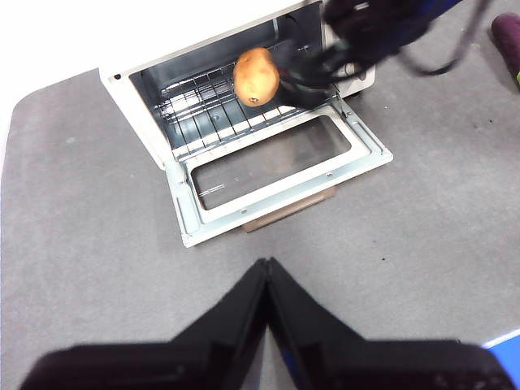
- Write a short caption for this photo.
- A robot's wrist camera looks down at a small white appliance on a grey tabletop while a dark robot arm works at it.
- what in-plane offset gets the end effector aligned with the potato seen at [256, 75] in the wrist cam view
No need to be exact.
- 1 inch left, 2 inches up
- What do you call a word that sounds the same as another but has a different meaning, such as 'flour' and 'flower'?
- It is called a homophone.
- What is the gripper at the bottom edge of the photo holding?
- Nothing that can be seen
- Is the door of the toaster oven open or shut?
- The toaster oven's door is open, folded down in front of it.
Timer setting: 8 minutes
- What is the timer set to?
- The timer is set to 8 minutes.
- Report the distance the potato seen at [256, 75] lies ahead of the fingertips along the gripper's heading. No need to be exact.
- ~16 inches
